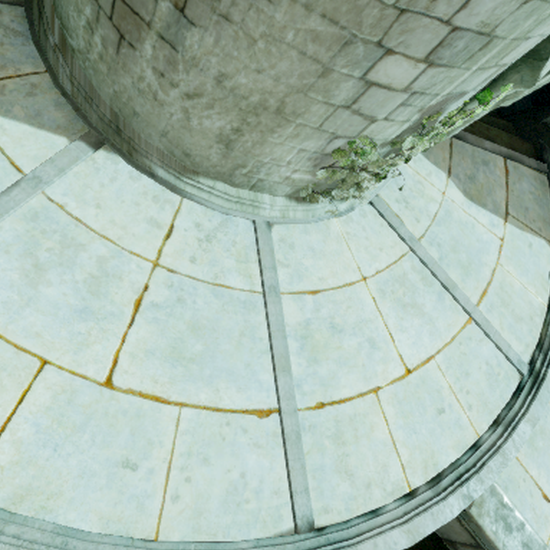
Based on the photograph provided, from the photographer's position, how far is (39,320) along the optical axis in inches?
179

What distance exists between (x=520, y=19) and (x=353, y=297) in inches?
147

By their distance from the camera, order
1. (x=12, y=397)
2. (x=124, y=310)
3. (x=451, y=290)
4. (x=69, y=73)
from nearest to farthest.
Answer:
(x=12, y=397) → (x=124, y=310) → (x=69, y=73) → (x=451, y=290)

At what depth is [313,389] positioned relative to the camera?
18.9 ft

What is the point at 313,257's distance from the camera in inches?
251

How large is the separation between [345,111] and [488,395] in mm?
4913

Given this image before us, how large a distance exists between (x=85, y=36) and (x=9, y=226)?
89.8 inches

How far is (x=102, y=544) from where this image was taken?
13.7 feet

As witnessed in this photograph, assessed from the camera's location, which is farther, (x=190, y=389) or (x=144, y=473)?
(x=190, y=389)

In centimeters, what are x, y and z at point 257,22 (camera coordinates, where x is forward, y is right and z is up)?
(374, -15, 211)

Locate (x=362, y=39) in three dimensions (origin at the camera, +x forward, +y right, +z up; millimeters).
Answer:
(3723, 710, 1935)

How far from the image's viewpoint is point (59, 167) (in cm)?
507

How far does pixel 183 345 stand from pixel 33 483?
1881mm

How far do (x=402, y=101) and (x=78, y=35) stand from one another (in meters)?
3.71

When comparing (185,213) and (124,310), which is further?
(185,213)

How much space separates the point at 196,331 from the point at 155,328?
1.52 feet

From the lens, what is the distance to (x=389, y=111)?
4687 mm

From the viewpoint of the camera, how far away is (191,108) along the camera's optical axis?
4.81 meters

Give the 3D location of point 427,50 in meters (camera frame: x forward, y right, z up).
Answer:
(3.88, 1.28, 1.91)

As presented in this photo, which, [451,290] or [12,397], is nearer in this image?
[12,397]

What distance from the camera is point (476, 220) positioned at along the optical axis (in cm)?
829

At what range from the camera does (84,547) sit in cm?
411

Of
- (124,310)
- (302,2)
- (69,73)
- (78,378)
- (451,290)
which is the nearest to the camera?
(302,2)
